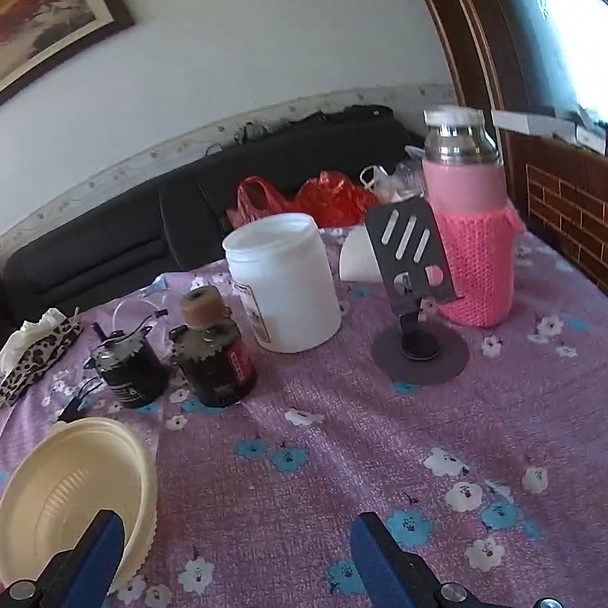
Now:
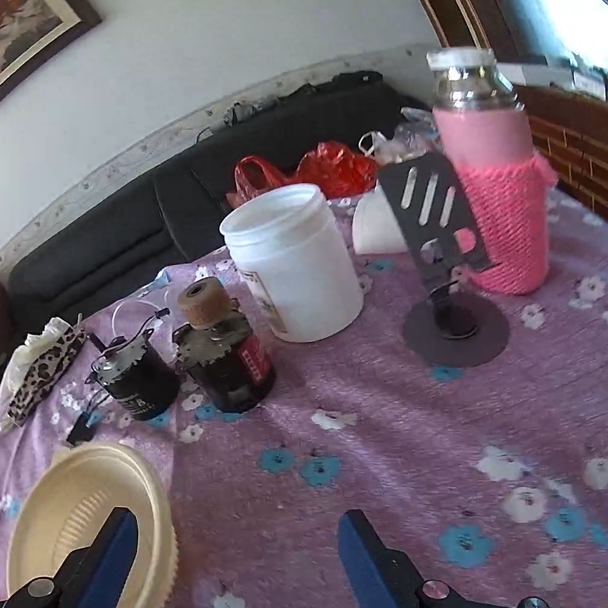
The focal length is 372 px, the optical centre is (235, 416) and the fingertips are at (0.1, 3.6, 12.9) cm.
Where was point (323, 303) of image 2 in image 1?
[306, 319]
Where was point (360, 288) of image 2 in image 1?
[340, 310]
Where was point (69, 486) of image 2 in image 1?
[62, 458]
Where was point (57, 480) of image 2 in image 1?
[51, 451]
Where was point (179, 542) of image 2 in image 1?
[159, 513]
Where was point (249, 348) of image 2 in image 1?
[236, 351]
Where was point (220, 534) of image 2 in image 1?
[196, 507]
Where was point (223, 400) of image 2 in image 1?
[208, 395]
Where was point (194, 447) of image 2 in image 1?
[177, 434]
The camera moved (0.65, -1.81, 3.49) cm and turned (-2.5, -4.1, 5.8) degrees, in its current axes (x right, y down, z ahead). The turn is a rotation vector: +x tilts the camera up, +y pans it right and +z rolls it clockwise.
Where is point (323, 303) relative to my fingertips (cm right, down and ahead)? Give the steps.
In image 1: (306, 319)
Lens distortion: too large to triangulate
Estimated depth: about 26.4 cm
Right of the camera: about 6.6 cm
Down from the camera: about -8.5 cm
From the fingertips = (right, down, depth) - fingertips = (6.6, -8.5, 26.4) - (0.1, 3.6, 12.9) = (6.5, -12.1, 13.5) cm
If I closed now, would that point be between the fingertips? no
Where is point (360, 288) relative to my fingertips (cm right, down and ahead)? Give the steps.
In image 1: (340, 310)
Lens distortion: too large to triangulate
Estimated depth: about 28.9 cm
Right of the camera: about 10.6 cm
Down from the camera: about -10.8 cm
From the fingertips = (right, down, depth) - fingertips = (10.6, -10.8, 28.9) - (0.1, 3.6, 12.9) = (10.5, -14.4, 16.0) cm
If I closed now, would that point be between the fingertips? no
